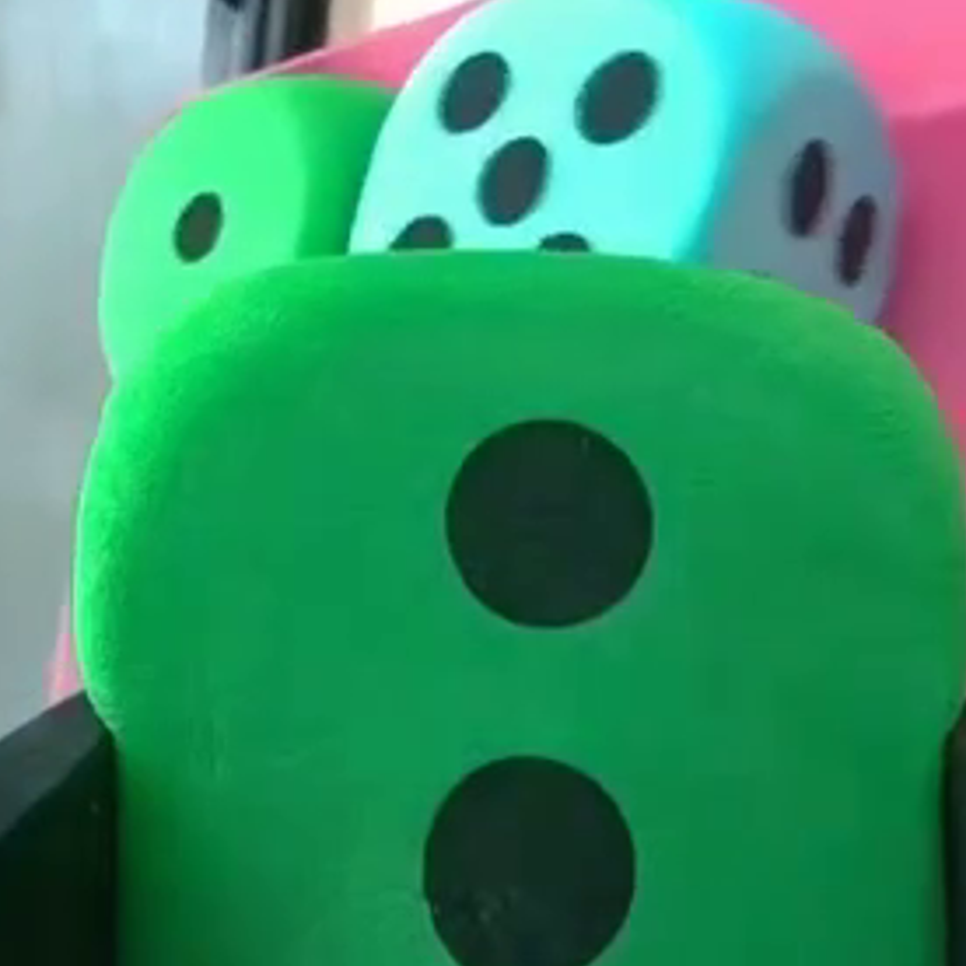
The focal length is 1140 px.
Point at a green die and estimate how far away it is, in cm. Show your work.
Position in the image: (526, 589)
Opposite edges: (92, 694), (960, 694)
Span in pixels = 960 − 92 = 868 px
Physical span ≈ 7.0 cm
Depth = focal length × physical span / span in pixels = 1140 × 7.0 / 868 = 9.2 cm
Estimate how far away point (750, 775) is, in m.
0.088
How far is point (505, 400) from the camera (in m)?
0.092
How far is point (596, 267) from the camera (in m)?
0.095
